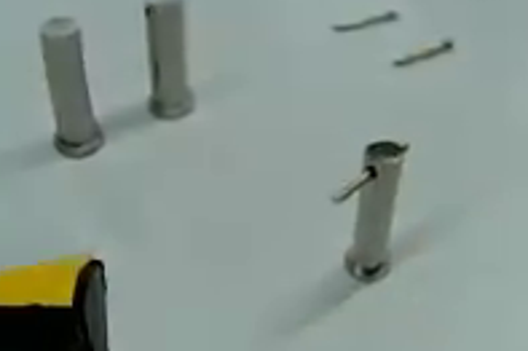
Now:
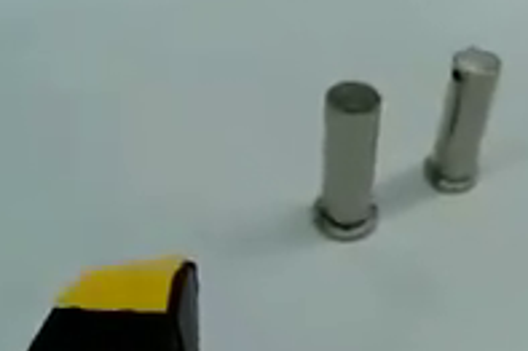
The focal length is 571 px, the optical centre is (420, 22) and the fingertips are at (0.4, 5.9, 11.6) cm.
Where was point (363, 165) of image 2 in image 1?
[76, 89]
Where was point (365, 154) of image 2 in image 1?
[75, 79]
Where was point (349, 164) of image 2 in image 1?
[64, 89]
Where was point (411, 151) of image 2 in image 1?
[142, 92]
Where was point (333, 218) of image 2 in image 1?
[65, 140]
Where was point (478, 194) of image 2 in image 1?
[194, 119]
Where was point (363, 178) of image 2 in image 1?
[79, 101]
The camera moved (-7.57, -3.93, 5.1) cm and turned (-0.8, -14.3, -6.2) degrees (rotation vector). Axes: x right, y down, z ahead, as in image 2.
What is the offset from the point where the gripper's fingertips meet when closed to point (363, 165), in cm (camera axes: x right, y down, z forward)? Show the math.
Same point in image 1: (76, 89)
Lens distortion: too large to triangulate
Depth ≈ 20.1 cm
Right of the camera ≈ -2.1 cm
Down from the camera ≈ 5.2 cm
From the fingertips = (right, down, depth) - fingertips = (-2.1, 5.2, 20.1) - (0.4, 5.9, 11.6) = (-2.5, -0.7, 8.5) cm
Is that point where the fingertips would close? no
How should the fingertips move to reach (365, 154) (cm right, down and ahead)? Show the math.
Same point in image 1: (75, 79)
Lens distortion: too large to triangulate
Depth ≈ 19.8 cm
Right of the camera = (x - centre x) × depth / focal length = (365 - 420) × 19.8 / 571 = -1.9 cm
Down from the camera = (y - centre y) × depth / focal length = (154 - 22) × 19.8 / 571 = 4.6 cm
From the fingertips = (right, down, depth) - fingertips = (-1.9, 4.6, 19.8) - (0.4, 5.9, 11.6) = (-2.3, -1.3, 8.2) cm
Is that point where the fingertips would close? no
